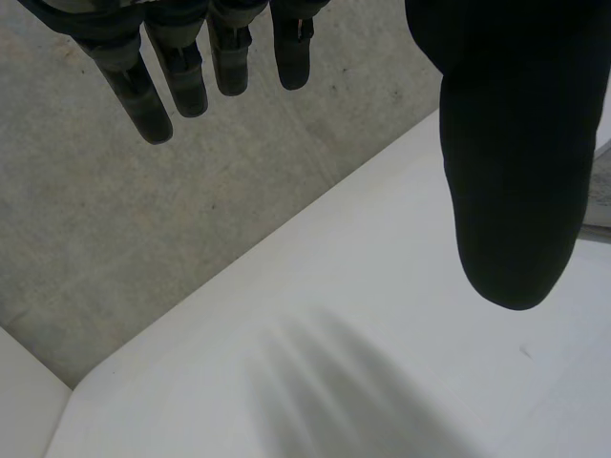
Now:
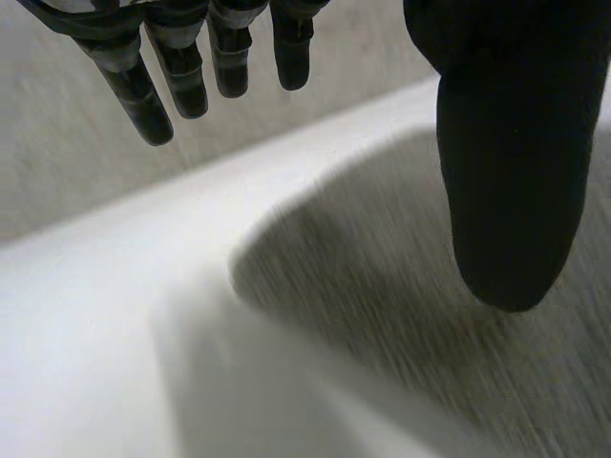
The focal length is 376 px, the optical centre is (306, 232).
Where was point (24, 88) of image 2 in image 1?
[203, 148]
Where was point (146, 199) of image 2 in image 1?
[310, 216]
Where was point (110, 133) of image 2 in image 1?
[267, 167]
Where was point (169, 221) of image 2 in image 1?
[351, 225]
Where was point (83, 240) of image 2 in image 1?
[279, 258]
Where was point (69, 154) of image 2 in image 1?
[241, 193]
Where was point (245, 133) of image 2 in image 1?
[371, 140]
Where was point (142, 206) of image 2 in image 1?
[311, 221]
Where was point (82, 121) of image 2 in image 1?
[246, 163]
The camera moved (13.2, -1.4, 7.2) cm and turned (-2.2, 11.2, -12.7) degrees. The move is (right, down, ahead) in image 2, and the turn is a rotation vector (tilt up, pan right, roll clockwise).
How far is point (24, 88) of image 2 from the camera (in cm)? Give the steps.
Same point in image 1: (203, 148)
Lens distortion: small
Corrected for the turn = (203, 148) rotated by (2.2, -11.2, 12.7) degrees = (143, 95)
Shift in x = 143 - 24 = 119 px
Pixels from centre = 143 - 306 = -163 px
Depth = (focal length × move right - pixels from centre × move ahead) / shift = (376 × 13.2 - (-163) × 7.2) / 119 = (4963.2 - (-1173.6)) / 119 = 6136.8 / 119 = 51.6 cm
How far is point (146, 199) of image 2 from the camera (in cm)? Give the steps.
Same point in image 1: (310, 216)
Lens distortion: small
Corrected for the turn = (310, 216) rotated by (2.2, -11.2, 12.7) degrees = (241, 194)
Shift in x = 241 - 146 = 95 px
Pixels from centre = 241 - 306 = -65 px
Depth = (focal length × move right - pixels from centre × move ahead) / shift = (376 × 13.2 - (-65) × 7.2) / 95 = (4963.2 - (-468)) / 95 = 5431.2 / 95 = 57.2 cm
